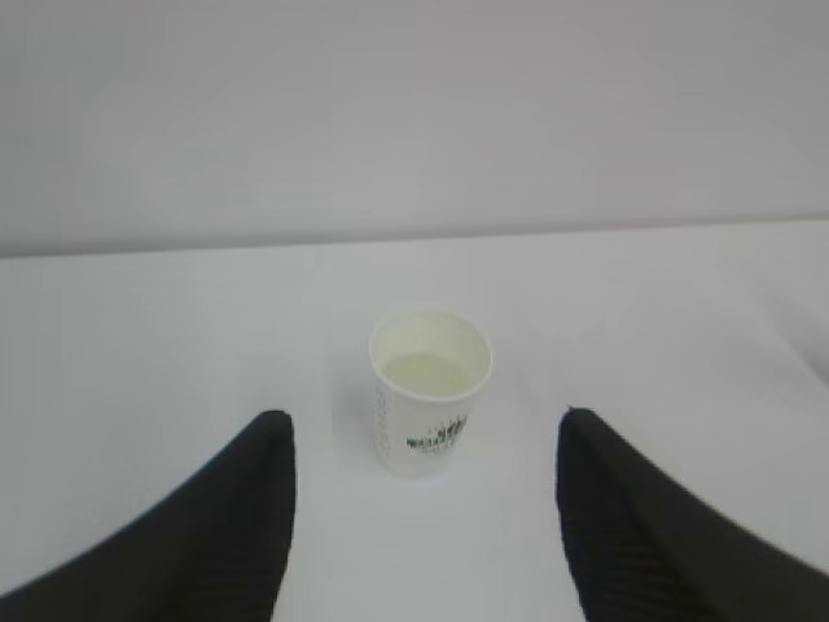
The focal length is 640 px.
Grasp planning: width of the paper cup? Just about 6.8 cm.
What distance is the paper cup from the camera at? 46.4 cm, roughly.
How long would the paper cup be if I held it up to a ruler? I'd say 12.0 cm.
